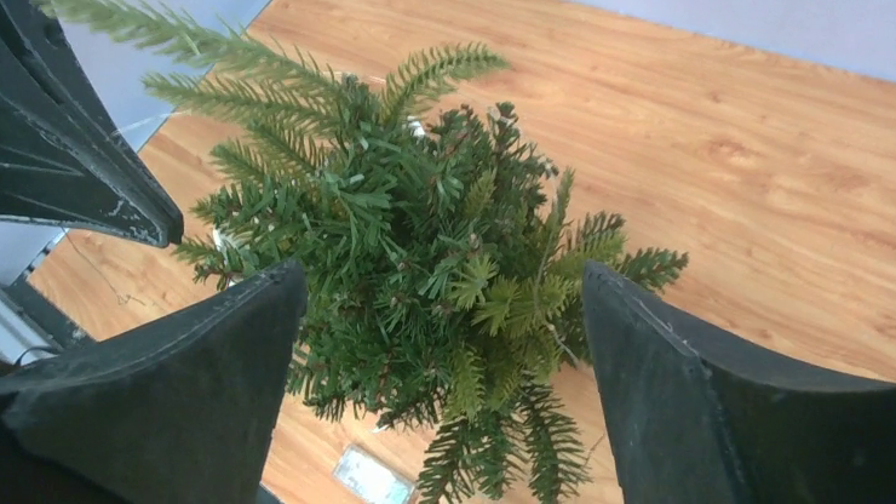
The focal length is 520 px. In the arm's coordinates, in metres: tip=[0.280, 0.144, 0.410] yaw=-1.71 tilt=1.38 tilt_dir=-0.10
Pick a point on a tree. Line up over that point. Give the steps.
Tree: pixel (426, 234)
Going straight down, the gripper lands at: (478, 330)
Gap right in the picture ≈ -0.014 m
Gap up in the picture ≈ 0.027 m
Picture right, in the arm's axes = (cos(yaw), sin(yaw)) = (cos(-1.71), sin(-1.71)) = (-0.139, -0.990)
Picture up, in the arm's axes = (-sin(yaw), cos(yaw)) = (0.990, -0.139)
Move = gap right × picture right + gap up × picture up = -0.014 × (-0.139, -0.990) + 0.027 × (0.990, -0.139) = (0.029, 0.010) m
Target = tip + move = (0.280, 0.144) + (0.029, 0.010) = (0.309, 0.154) m
Distance to move = √(0.029² + 0.010²) = 0.031 m
Lined up before the move (within 0.02 m)? 0.031 ≥ 0.02, so no
